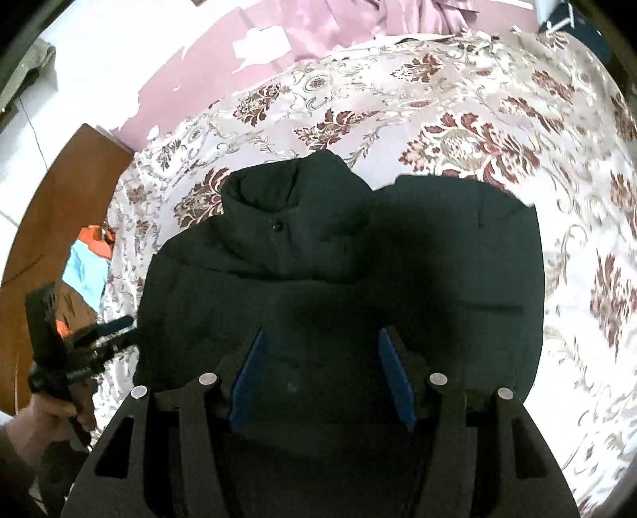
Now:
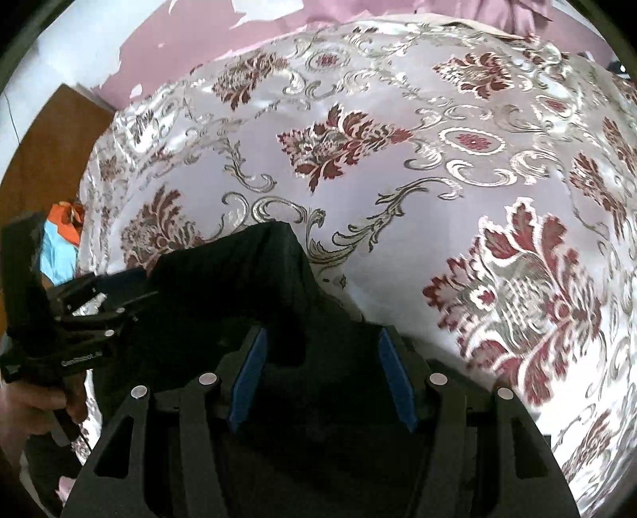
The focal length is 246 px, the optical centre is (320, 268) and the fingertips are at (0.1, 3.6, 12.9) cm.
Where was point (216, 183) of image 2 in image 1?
[256, 158]
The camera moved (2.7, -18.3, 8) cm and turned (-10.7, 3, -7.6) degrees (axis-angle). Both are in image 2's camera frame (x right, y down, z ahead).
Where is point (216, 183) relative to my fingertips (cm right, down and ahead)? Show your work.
Match in image 1: (256, 158)
Lens distortion: too large to triangulate
Estimated depth ≈ 28.0 cm
Right of the camera ≈ -13.3 cm
Down from the camera ≈ -10.9 cm
From the fingertips = (right, down, depth) - fingertips = (-13.3, -10.9, 28.0) - (0.1, 3.6, 12.9) = (-13.4, -14.5, 15.1) cm
Between the fingers? no
